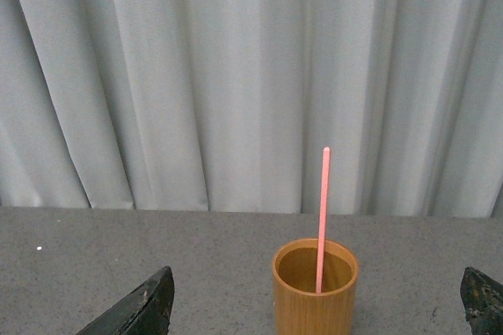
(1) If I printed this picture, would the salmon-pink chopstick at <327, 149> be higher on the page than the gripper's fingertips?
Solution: Yep.
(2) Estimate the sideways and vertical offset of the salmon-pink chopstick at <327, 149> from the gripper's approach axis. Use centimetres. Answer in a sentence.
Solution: To center the salmon-pink chopstick at <327, 149> on the tool axis, the gripper moves 3.8 cm right and 6.8 cm down.
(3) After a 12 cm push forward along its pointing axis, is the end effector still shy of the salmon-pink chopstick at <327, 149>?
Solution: Yep.
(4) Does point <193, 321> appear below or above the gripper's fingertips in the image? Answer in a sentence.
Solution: In the image, point <193, 321> is below the gripper's fingertips.
